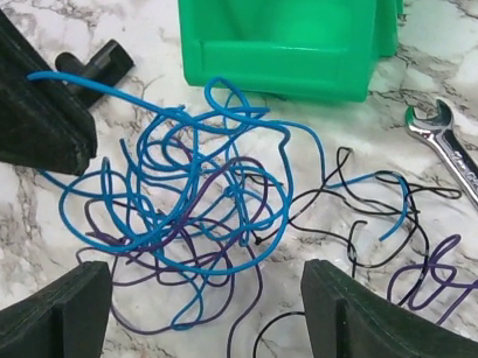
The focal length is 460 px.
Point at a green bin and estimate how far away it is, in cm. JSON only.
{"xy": [289, 12], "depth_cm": 33.6}
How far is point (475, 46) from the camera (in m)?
0.269
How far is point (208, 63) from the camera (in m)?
0.289
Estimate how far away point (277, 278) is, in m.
0.250
